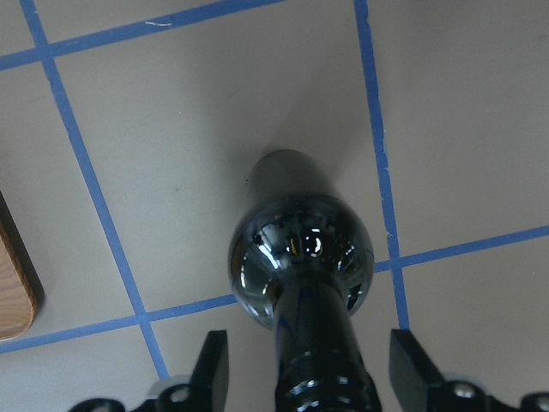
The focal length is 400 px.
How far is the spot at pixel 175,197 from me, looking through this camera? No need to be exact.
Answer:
34 cm.
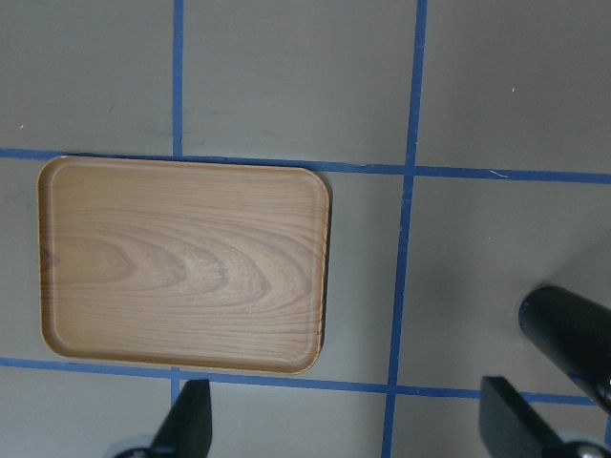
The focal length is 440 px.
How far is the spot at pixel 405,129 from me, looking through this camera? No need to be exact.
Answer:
45 cm.
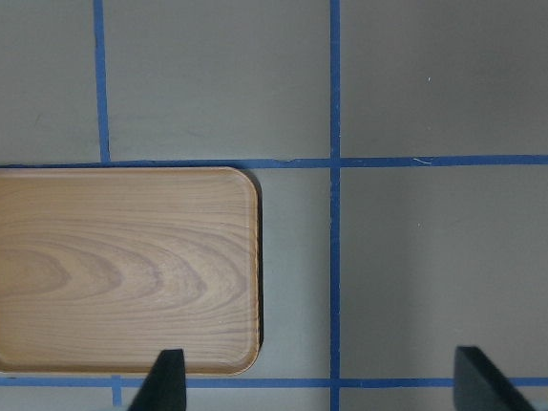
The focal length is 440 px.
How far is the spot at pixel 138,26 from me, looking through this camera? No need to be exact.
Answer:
46 cm.
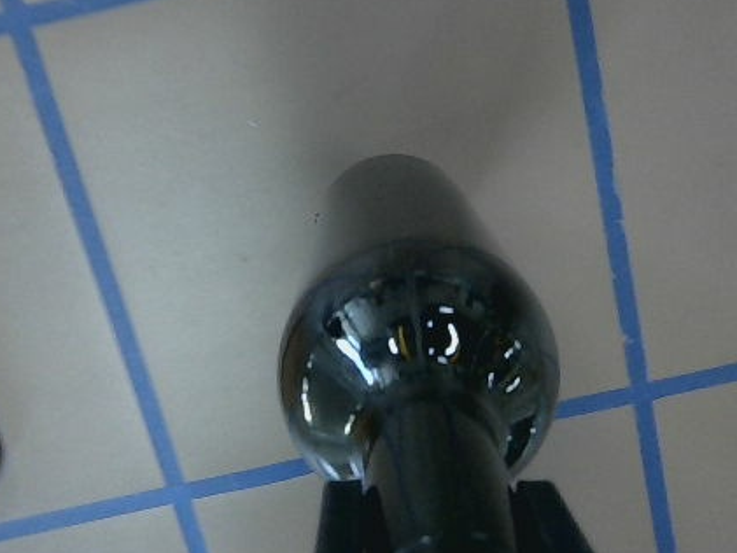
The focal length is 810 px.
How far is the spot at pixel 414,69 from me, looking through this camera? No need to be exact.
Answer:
36 cm.
